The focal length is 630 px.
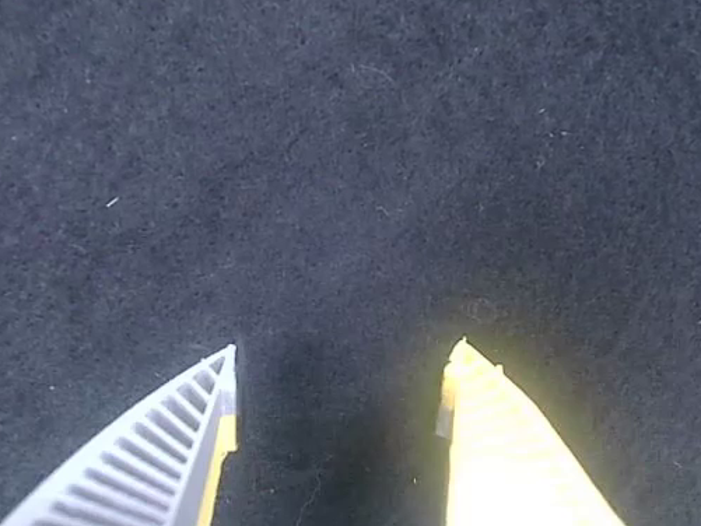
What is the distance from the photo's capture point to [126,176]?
0.143 meters

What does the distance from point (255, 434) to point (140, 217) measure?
2.33 inches

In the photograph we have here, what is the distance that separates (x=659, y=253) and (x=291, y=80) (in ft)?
0.344

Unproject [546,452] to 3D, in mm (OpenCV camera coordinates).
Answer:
(30, 29, 101)

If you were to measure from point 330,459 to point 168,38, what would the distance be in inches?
4.23

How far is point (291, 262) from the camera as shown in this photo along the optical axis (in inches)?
6.00

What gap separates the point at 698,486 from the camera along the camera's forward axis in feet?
0.597

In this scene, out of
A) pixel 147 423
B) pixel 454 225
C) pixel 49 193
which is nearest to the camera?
pixel 147 423

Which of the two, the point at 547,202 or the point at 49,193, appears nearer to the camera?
the point at 49,193

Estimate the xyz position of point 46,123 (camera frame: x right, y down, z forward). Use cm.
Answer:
(-6.7, -3.1, 13.8)

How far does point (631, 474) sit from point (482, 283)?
0.226ft

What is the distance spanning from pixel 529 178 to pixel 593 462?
7.8cm

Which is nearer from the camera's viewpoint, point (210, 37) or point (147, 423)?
point (147, 423)

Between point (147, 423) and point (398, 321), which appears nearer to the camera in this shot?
point (147, 423)

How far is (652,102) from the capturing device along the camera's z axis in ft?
0.550

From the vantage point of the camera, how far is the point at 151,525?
81mm

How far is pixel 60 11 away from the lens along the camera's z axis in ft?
0.448

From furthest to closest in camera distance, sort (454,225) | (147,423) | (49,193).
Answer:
1. (454,225)
2. (49,193)
3. (147,423)

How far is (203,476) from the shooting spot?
0.315 feet

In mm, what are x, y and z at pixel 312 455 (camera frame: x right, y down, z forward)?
(-9, 48, 158)

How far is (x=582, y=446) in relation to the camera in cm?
17.3

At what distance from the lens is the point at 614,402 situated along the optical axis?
0.570ft

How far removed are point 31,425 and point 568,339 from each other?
0.440ft
